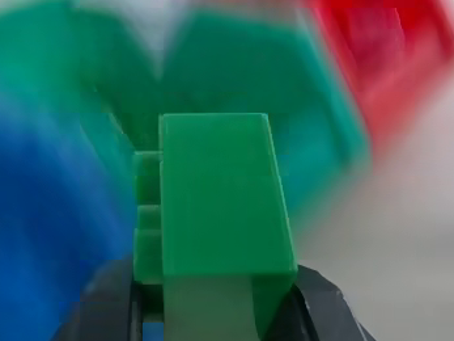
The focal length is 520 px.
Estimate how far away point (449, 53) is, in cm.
28.8
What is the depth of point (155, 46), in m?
0.270
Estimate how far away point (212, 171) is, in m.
0.086
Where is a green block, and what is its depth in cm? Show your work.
Pixel: (213, 227)
Edges: (135, 232), (291, 232)
Span in the image = 291 - 135 = 156 px
Actual span ≈ 2.5 cm
Depth = focal length · actual span / span in the image = 520 · 2.5 / 156 = 8.3 cm
